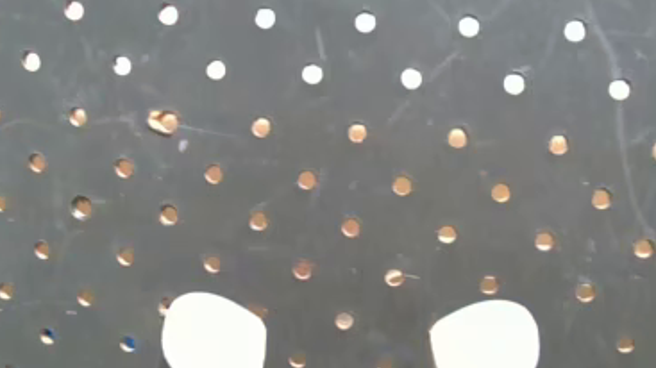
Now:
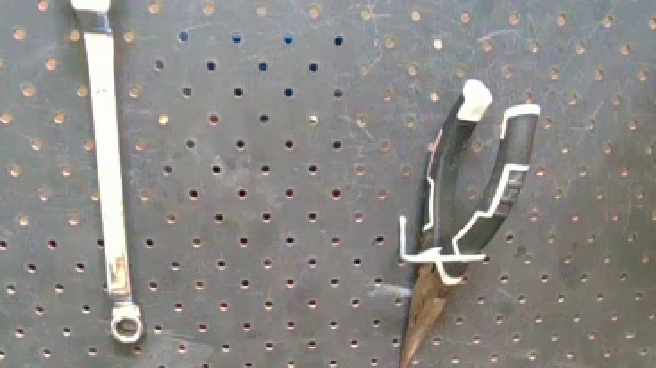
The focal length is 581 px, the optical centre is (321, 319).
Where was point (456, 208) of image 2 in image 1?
out of view
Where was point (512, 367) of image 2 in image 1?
out of view
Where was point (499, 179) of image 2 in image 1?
out of view
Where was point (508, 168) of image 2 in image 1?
out of view
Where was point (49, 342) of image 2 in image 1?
out of view
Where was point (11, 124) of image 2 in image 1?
out of view
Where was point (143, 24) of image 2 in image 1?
out of view
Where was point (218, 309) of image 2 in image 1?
out of view
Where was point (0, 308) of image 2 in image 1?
out of view
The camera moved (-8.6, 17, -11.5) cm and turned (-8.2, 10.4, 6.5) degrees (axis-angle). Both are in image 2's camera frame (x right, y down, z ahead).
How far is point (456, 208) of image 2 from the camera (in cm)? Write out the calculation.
In image 1: out of view, so can't triangulate
Depth ≈ 33.7 cm
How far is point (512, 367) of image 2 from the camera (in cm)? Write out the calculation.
In image 1: out of view, so can't triangulate
Depth ≈ 37.9 cm
